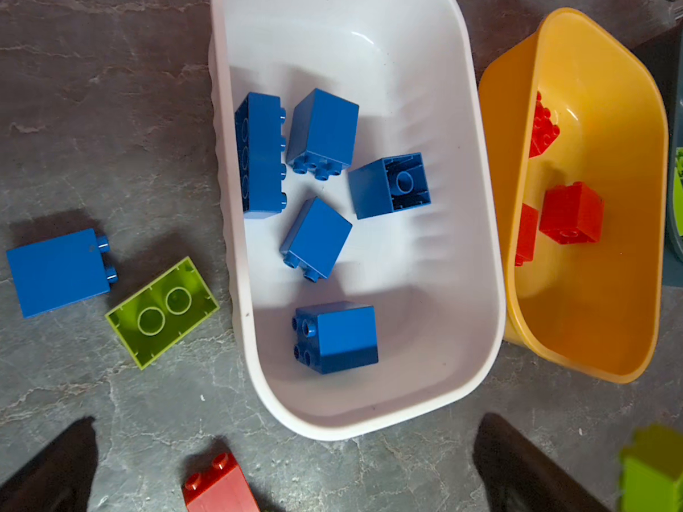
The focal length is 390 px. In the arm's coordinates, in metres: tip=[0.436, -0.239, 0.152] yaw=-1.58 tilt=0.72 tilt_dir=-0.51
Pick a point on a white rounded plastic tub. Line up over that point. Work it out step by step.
White rounded plastic tub: at (334, 13)
Where the gripper would land: (189, 349)
Gap right in the picture ≈ 0.088 m
Gap up in the picture ≈ 0.206 m
Picture right, in the arm's axes = (cos(yaw), sin(yaw)) = (cos(-1.58), sin(-1.58)) = (-0.009, -1.000)
Picture up, in the arm's axes = (-sin(yaw), cos(yaw)) = (1.000, -0.009)
Move = gap right × picture right + gap up × picture up = 0.088 × (-0.009, -1.000) + 0.206 × (1.000, -0.009) = (0.205, -0.090) m
New position = tip + move = (0.436, -0.239) + (0.205, -0.090) = (0.641, -0.329) m
Length of the move = √(0.205² + (-0.090)²) = 0.224 m
Lined up already (within 0.02 m)? 0.224 ≥ 0.02, so no
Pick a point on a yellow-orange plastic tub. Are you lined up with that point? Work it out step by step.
Yellow-orange plastic tub: at (584, 293)
Where the gripper would land: (189, 349)
Gap right in the picture ≈ 0.334 m
Gap up in the picture ≈ 0.024 m
Picture right, in the arm's axes = (cos(yaw), sin(yaw)) = (cos(-1.58), sin(-1.58)) = (-0.009, -1.000)
Picture up, in the arm's axes = (-sin(yaw), cos(yaw)) = (1.000, -0.009)
Move = gap right × picture right + gap up × picture up = 0.334 × (-0.009, -1.000) + 0.024 × (1.000, -0.009) = (0.021, -0.334) m
New position = tip + move = (0.436, -0.239) + (0.021, -0.334) = (0.457, -0.573) m
Length of the move = √(0.021² + (-0.334)²) = 0.335 m
Lined up (within 0.02 m)? 0.335 ≥ 0.02, so no
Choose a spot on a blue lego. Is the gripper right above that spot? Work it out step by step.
Blue lego: at (61, 274)
Where the gripper would land: (189, 349)
Gap right in the picture ≈ -0.065 m
Gap up in the picture ≈ 0.040 m
Picture right, in the arm's axes = (cos(yaw), sin(yaw)) = (cos(-1.58), sin(-1.58)) = (-0.009, -1.000)
Picture up, in the arm's axes = (-sin(yaw), cos(yaw)) = (1.000, -0.009)
Move = gap right × picture right + gap up × picture up = -0.065 × (-0.009, -1.000) + 0.040 × (1.000, -0.009) = (0.041, 0.065) m
New position = tip + move = (0.436, -0.239) + (0.041, 0.065) = (0.477, -0.174) m
Length of the move = √(0.041² + 0.065²) = 0.077 m
Lined up (within 0.02 m)? 0.077 ≥ 0.02, so no
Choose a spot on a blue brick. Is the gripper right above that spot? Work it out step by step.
Blue brick: at (319, 231)
Where the gripper would land: (189, 349)
Gap right in the picture ≈ 0.074 m
Gap up in the picture ≈ 0.065 m
Picture right, in the arm's axes = (cos(yaw), sin(yaw)) = (cos(-1.58), sin(-1.58)) = (-0.009, -1.000)
Picture up, in the arm's axes = (-sin(yaw), cos(yaw)) = (1.000, -0.009)
Move = gap right × picture right + gap up × picture up = 0.074 × (-0.009, -1.000) + 0.065 × (1.000, -0.009) = (0.064, -0.075) m
New position = tip + move = (0.436, -0.239) + (0.064, -0.075) = (0.500, -0.314) m
Length of the move = √(0.064² + (-0.075)²) = 0.099 m
Lined up (within 0.02 m)? 0.099 ≥ 0.02, so no
